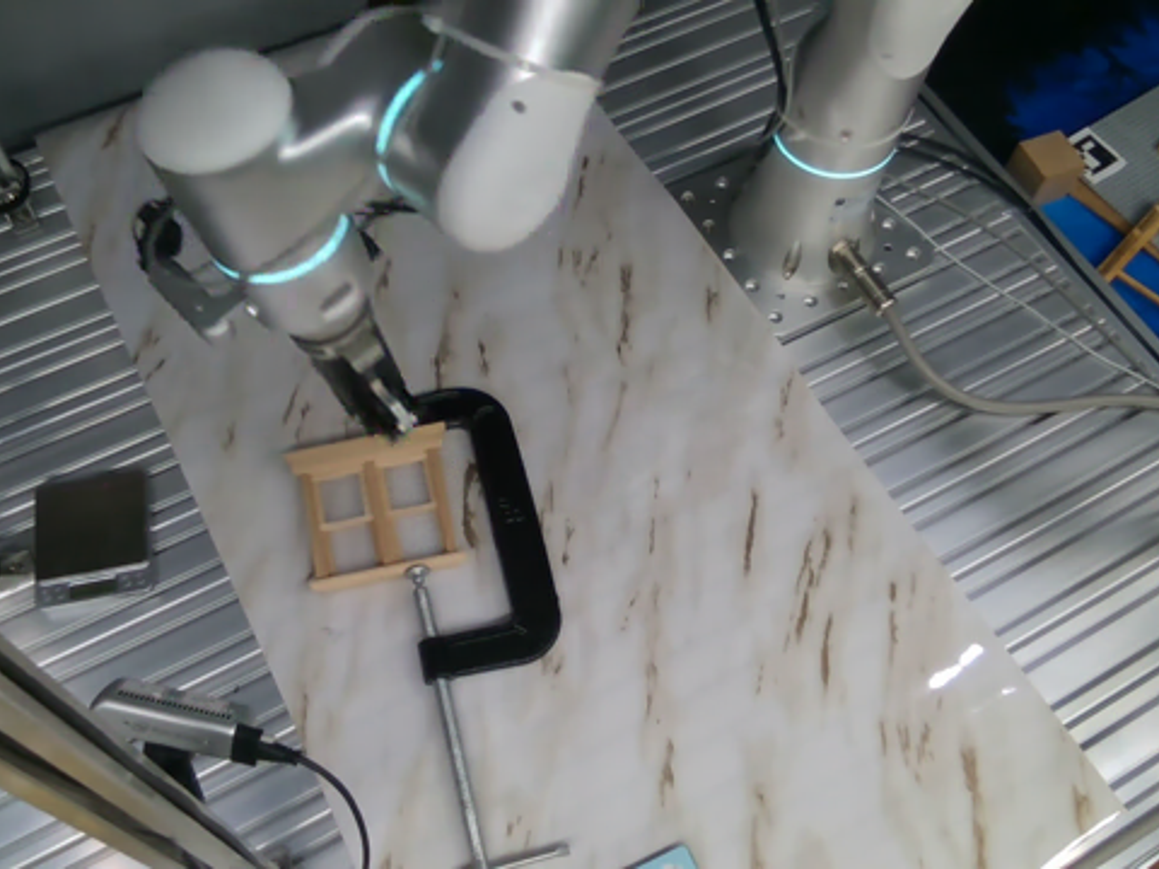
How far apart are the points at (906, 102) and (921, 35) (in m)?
0.097
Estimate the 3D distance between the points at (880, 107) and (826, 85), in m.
0.052
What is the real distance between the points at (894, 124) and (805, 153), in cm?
8.5
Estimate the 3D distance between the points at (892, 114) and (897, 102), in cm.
1.5
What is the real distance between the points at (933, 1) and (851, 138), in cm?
16.5
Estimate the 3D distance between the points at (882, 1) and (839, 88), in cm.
11.1
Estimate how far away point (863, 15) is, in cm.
91.1
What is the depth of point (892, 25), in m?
0.895
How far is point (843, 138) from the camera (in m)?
1.031
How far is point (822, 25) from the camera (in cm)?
97.3
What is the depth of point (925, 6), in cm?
88.3
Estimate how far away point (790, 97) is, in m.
1.042
